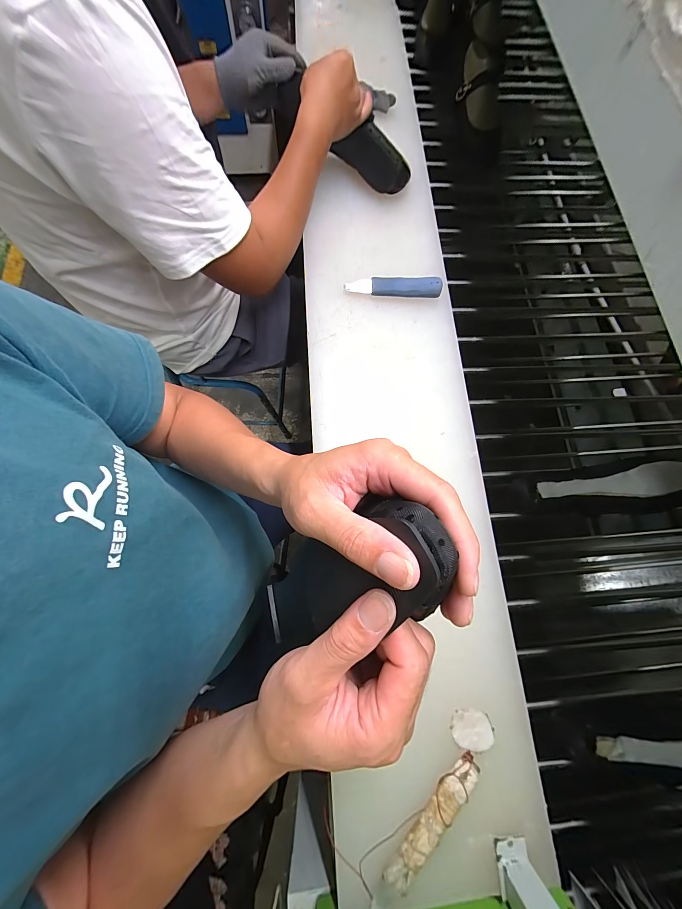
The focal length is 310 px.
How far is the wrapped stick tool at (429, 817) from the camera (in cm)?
33.8
